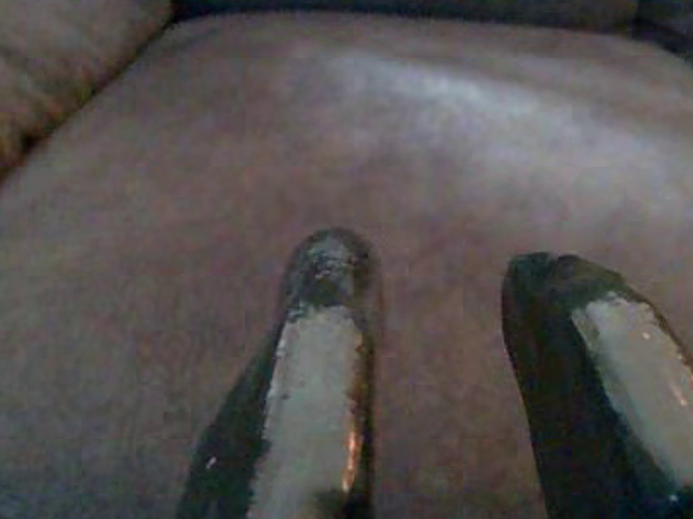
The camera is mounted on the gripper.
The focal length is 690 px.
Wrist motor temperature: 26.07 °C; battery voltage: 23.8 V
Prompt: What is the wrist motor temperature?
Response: 26.07 °C

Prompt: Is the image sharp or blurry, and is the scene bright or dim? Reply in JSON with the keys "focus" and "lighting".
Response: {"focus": "blurry", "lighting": "dim"}

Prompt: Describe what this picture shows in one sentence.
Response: Two dark gripper fingers with pale strips along them point toward a brownish, padded surface that looks like the seat of a sofa or armchair.

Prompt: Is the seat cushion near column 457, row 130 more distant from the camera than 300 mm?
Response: Yes

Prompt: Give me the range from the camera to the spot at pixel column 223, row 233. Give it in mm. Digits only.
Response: 312

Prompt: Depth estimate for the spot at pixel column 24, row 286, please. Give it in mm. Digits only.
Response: 293

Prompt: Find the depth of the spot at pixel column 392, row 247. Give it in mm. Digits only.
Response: 308

